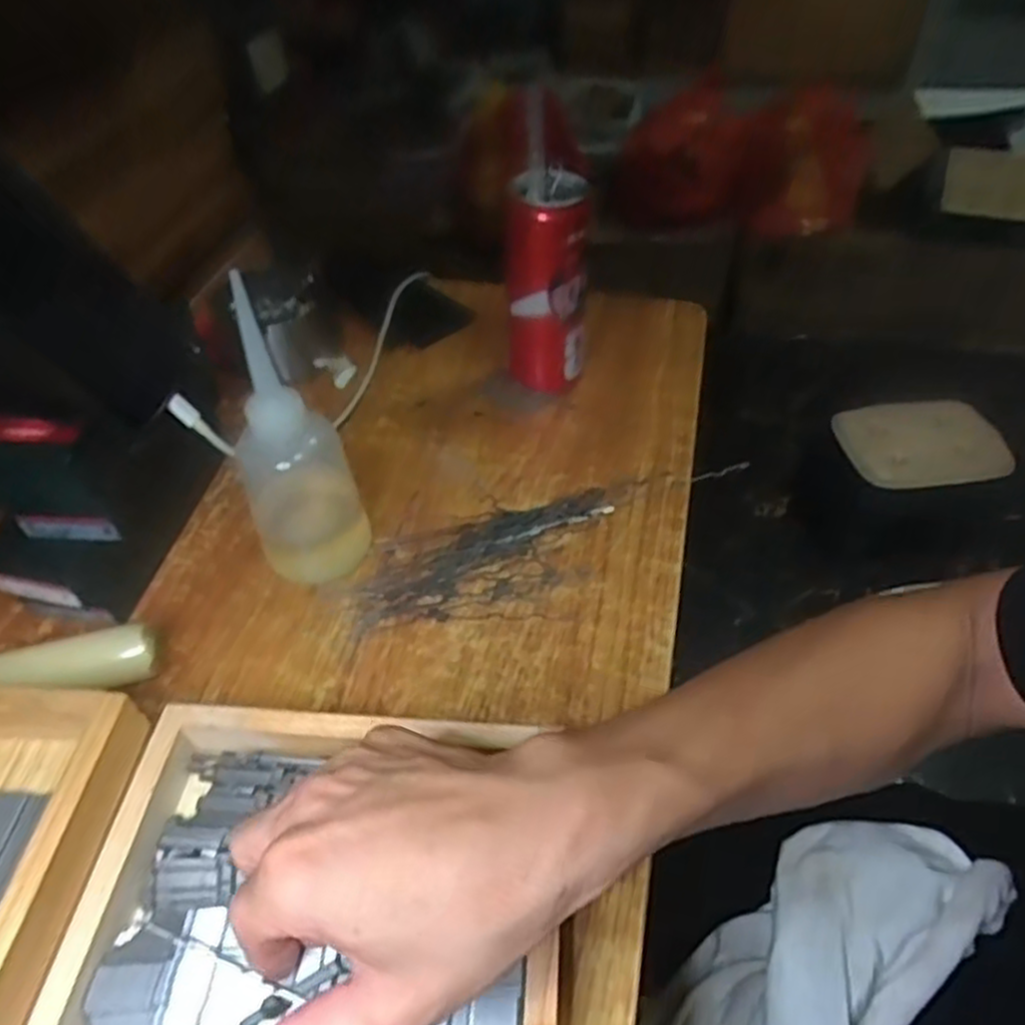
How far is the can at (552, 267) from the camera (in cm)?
52.6
